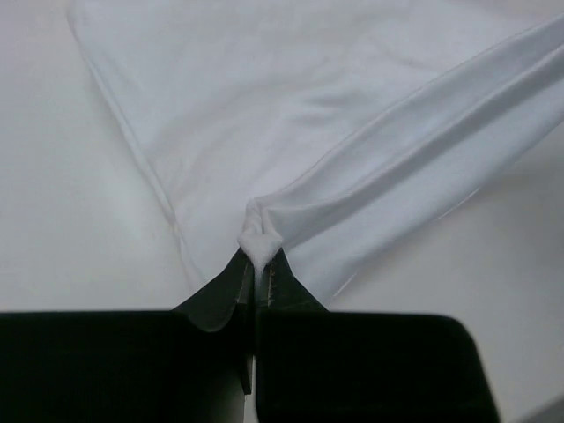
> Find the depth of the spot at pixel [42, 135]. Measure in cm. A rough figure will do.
About 33 cm.
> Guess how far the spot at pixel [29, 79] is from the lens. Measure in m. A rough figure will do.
Looks like 0.34 m.
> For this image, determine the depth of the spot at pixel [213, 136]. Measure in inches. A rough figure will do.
Looks like 13 in.
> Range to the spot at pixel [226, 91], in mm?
349 mm.
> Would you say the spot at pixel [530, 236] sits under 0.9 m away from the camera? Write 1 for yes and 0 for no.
1
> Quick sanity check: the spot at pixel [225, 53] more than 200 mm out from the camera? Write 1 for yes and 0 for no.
1
